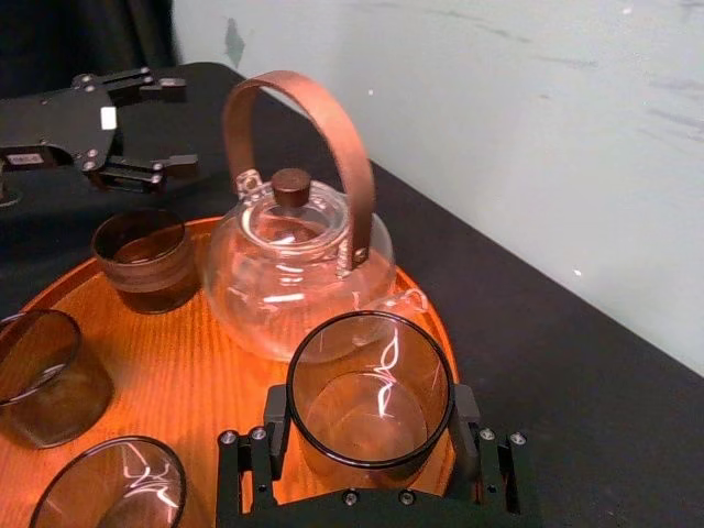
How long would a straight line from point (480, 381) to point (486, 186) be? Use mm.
Approximately 199 millimetres.
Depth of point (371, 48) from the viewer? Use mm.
Approximately 475 millimetres.
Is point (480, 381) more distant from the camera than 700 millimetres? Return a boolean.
False
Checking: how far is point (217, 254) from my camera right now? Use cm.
Approximately 30.5 centimetres.
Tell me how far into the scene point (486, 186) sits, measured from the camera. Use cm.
Approximately 42.4 centimetres.
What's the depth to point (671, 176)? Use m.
Approximately 0.293 metres.
